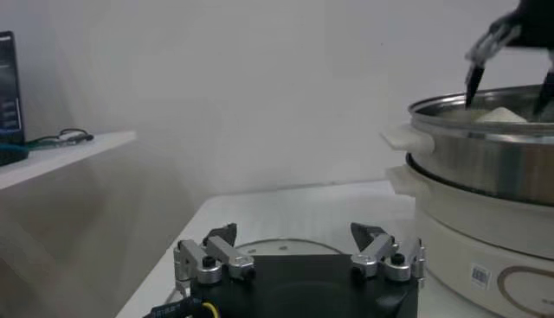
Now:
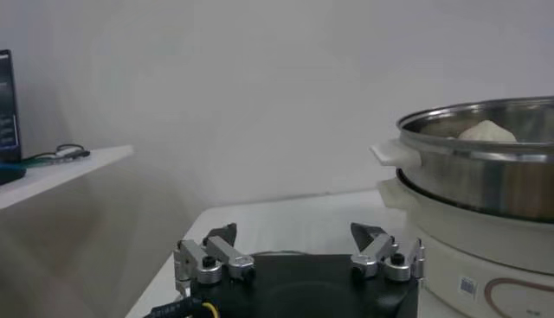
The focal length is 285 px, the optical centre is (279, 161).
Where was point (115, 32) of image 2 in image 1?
[119, 15]
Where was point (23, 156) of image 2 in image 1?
[26, 139]
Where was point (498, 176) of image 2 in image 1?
[515, 160]
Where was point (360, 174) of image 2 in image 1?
[366, 164]
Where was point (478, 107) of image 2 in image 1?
[492, 94]
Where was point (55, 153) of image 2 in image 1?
[58, 137]
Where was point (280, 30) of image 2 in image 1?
[288, 15]
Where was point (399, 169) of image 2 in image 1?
[409, 155]
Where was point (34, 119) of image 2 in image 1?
[37, 103]
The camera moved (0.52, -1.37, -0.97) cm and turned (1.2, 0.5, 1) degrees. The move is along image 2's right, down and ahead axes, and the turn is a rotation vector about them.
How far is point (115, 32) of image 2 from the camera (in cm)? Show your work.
Match in image 1: (119, 15)
Lens distortion: small
With the camera's turn undone = (119, 15) rotated by (-1.2, -0.5, -1) degrees = (115, 25)
Disparity in y = 25 - 32 = -7 px, too small to triangulate
Estimated depth ≈ 66.8 cm
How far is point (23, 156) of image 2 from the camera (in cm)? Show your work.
Match in image 1: (26, 139)
Lens distortion: small
With the camera's turn undone = (26, 139) rotated by (-1.2, -0.5, -1) degrees = (22, 149)
Disparity in y = 149 - 156 = -7 px, too small to triangulate
Estimated depth ≈ 75.4 cm
